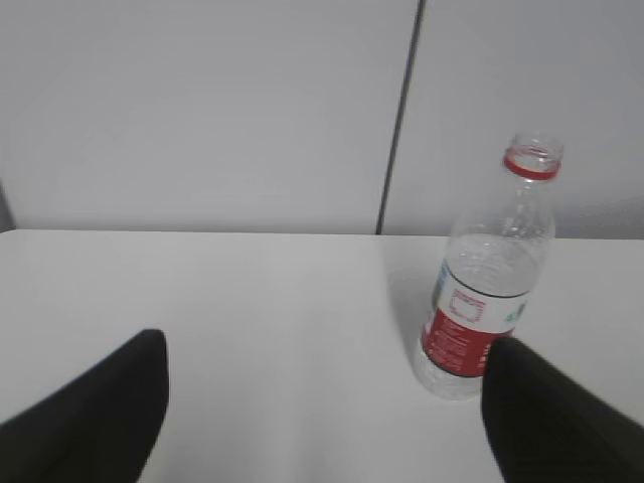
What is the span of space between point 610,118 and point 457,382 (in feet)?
1.18

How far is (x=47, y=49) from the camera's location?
455mm

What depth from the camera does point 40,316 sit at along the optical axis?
41.8 cm

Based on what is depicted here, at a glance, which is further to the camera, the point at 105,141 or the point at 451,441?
the point at 105,141

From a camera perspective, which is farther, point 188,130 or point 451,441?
point 188,130

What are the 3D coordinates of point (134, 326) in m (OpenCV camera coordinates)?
(-0.159, 0.082, 0.414)

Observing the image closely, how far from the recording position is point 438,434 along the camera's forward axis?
0.35m

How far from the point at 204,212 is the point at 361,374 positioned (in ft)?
0.90

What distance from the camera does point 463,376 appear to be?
1.166 feet

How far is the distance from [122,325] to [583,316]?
40.6cm

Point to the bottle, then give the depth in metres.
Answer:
[483, 292], 0.301 metres

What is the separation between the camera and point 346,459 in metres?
0.33

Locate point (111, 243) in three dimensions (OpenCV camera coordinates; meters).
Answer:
(-0.215, 0.015, 0.501)

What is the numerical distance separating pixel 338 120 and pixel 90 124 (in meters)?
0.25

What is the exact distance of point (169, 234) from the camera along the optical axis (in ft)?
1.70

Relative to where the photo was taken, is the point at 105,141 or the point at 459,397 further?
the point at 105,141

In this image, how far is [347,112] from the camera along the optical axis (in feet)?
1.68

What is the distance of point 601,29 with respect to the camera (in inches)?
18.87
